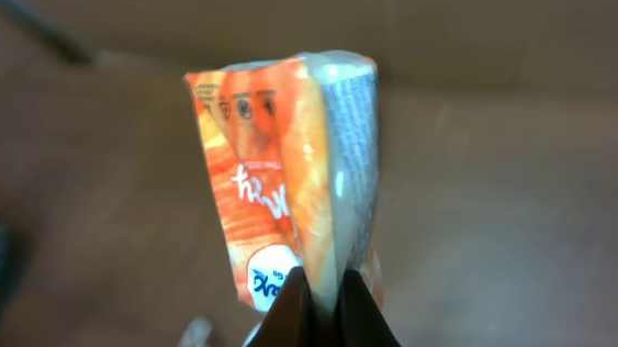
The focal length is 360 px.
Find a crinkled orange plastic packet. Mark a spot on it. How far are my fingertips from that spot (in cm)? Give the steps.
Where the fingertips would meet: at (334, 287), depth ≈ 9.5 cm
Crinkled orange plastic packet: at (285, 110), depth ≈ 8.0 cm
Ahead = object depth − fingertip depth = 8.0 − 9.5 = -1.5 cm
Right of the fingertips ≈ -1.1 cm
Down from the fingertips ≈ -4.5 cm
Straight-line distance = √(ahead² + right² + down²) = √((-1.5)² + (-1.1)² + (-4.5)²) = 4.9 cm
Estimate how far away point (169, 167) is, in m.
0.506
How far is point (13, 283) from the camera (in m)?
0.474
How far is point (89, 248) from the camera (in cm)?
47.2
